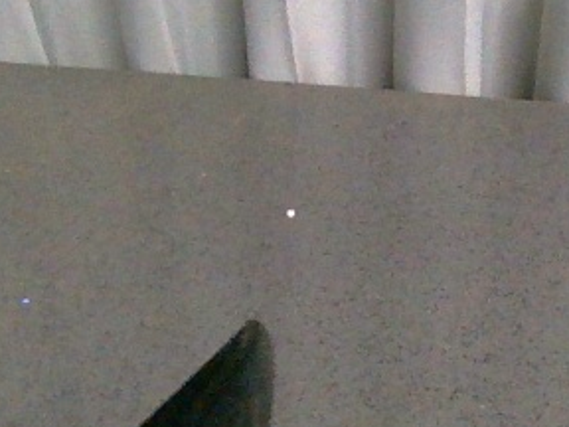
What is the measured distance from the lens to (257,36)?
0.715 m

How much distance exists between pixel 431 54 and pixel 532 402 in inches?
14.45

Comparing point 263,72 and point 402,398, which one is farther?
point 263,72

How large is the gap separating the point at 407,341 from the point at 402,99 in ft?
1.086

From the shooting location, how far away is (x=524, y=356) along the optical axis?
1.396ft

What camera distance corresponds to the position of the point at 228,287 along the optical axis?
1.644 ft

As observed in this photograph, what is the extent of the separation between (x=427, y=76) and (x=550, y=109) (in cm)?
11.6

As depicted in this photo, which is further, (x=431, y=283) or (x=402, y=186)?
(x=402, y=186)

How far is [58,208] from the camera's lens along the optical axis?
593 mm

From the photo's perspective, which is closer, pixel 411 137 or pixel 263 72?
pixel 411 137

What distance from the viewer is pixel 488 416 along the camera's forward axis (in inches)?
15.42

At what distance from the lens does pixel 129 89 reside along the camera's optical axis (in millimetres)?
775

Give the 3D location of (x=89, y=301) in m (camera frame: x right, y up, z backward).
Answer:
(-0.115, -0.053, -0.502)

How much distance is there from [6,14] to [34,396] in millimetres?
445

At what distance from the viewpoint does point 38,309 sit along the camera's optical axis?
0.499m

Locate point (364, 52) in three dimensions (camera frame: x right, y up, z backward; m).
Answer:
(0.074, 0.147, -0.714)

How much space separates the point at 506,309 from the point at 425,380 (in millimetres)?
77

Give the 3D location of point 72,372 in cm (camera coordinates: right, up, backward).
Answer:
(-11.2, -8.5, -45.0)

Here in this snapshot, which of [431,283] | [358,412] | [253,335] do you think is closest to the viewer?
[253,335]

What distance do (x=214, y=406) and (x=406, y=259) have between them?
0.434 m

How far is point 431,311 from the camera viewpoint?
1.526 feet

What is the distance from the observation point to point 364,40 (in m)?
0.707

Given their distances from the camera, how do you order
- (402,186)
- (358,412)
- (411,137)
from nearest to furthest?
(358,412), (402,186), (411,137)
